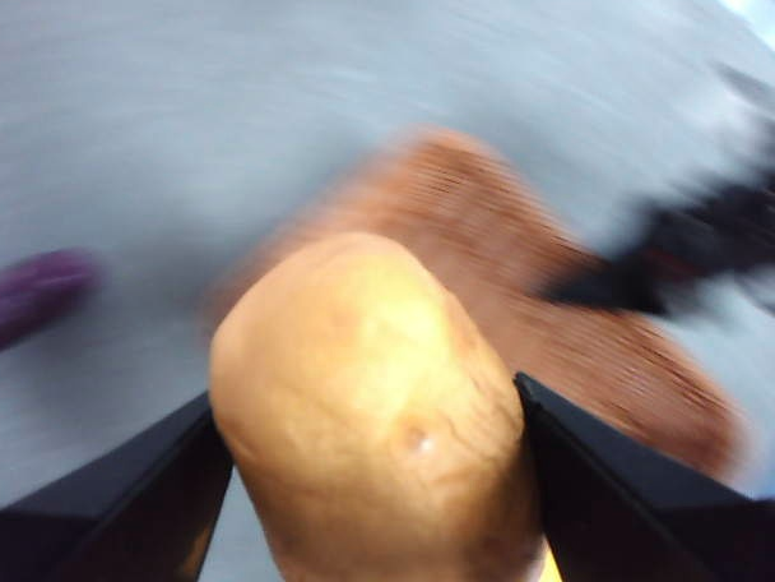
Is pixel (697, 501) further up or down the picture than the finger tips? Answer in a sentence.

In the picture, pixel (697, 501) appears further down.

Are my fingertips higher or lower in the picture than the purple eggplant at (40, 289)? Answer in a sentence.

The fingertips are lower in the picture.

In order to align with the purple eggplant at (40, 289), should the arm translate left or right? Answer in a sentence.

Relative to my fingers, the purple eggplant at (40, 289) is on my left.

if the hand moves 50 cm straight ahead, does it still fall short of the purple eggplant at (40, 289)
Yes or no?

No

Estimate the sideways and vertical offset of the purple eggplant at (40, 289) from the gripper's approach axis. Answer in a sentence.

The in-plane displacement from the gripper axis to the purple eggplant at (40, 289) amounts to 20.8 cm left and 6.1 cm down.

